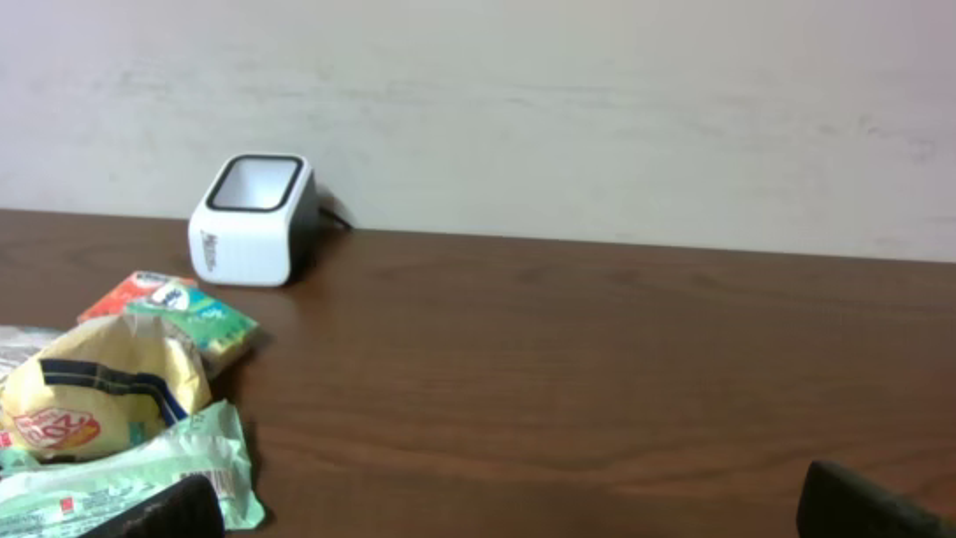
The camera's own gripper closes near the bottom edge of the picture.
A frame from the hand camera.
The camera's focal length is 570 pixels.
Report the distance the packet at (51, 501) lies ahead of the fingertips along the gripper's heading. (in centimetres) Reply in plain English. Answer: For the fingertips to be even with the packet at (51, 501), the arm must advance 12.5 centimetres.
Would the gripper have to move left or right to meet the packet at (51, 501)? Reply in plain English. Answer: From the hand's current position, the packet at (51, 501) is to the left.
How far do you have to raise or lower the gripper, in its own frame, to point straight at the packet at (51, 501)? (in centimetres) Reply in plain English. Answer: The gripper's vertical error to the packet at (51, 501), expressed in its own frame, is 11.3 centimetres down.
